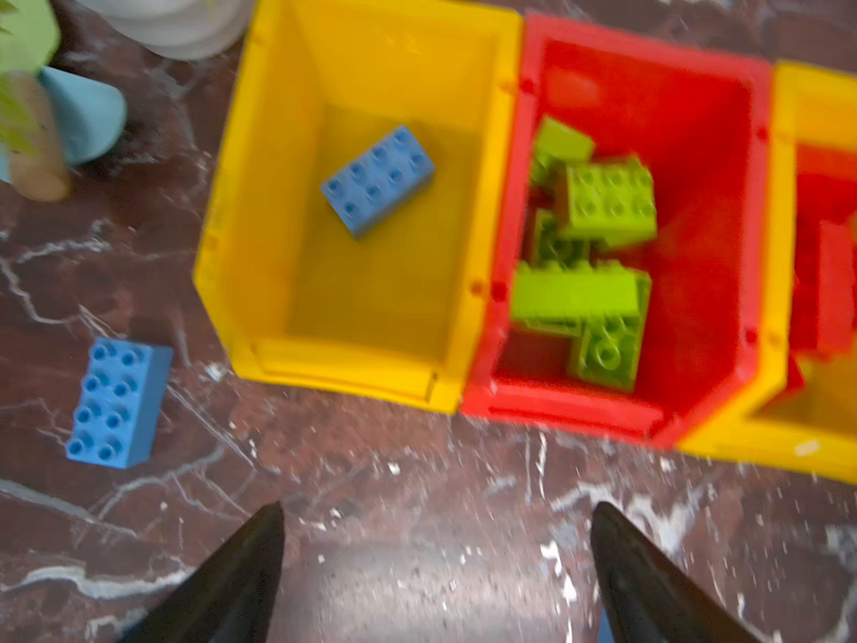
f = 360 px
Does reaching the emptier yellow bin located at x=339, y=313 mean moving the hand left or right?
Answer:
left
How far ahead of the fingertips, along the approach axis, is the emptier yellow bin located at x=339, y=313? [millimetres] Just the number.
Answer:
144
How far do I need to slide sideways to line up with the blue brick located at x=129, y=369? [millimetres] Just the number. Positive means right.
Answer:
-171
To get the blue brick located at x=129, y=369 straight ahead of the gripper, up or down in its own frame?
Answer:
down
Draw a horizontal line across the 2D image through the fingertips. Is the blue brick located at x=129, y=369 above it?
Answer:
yes
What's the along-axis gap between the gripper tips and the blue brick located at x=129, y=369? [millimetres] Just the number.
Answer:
110
